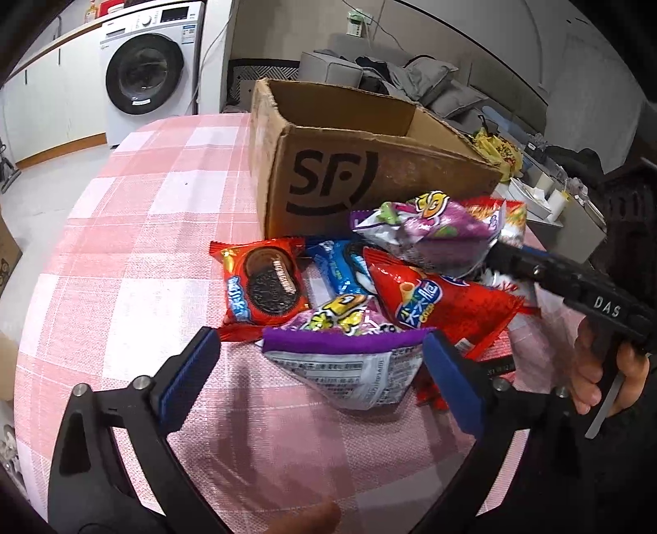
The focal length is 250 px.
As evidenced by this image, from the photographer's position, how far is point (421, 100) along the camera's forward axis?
1948 mm

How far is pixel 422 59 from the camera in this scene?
1940mm

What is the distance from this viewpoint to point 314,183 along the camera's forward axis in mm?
206

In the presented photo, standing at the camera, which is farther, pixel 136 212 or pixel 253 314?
pixel 136 212

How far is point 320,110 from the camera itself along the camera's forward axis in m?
0.346

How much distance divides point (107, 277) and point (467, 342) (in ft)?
1.180

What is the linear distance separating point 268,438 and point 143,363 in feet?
0.406

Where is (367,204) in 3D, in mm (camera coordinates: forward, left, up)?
(240, -46, 53)

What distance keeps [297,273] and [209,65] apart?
83.35 inches

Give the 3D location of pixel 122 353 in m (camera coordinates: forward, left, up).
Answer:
(0.165, 0.180, -0.086)

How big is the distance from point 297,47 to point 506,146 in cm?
230.2

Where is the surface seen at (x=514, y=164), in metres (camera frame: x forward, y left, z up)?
(1.123, -1.190, 0.576)

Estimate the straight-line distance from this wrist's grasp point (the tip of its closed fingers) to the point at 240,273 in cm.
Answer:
10.1

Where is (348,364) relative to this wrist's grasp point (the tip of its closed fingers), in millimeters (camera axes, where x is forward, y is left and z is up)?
(1, -16, -24)

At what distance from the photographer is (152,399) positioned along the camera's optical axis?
0.061m

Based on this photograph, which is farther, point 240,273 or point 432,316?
point 240,273

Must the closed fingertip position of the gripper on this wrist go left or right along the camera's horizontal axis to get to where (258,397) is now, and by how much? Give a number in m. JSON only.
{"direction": "left", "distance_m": 0.050}

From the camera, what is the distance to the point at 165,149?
1.287 feet

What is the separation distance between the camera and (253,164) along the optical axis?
1.017 feet

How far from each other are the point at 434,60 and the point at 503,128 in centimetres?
127.7

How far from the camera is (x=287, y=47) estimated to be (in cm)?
200.0

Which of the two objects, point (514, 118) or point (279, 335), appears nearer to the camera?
point (279, 335)

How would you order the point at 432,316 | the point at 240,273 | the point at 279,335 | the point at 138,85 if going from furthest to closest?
the point at 138,85
the point at 240,273
the point at 432,316
the point at 279,335

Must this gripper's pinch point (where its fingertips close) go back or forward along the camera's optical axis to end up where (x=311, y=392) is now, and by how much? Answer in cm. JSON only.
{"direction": "forward", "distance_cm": 5.9}

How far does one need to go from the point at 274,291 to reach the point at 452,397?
0.155 m

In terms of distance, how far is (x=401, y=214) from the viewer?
0.662ft

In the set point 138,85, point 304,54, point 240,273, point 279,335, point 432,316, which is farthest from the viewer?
point 304,54
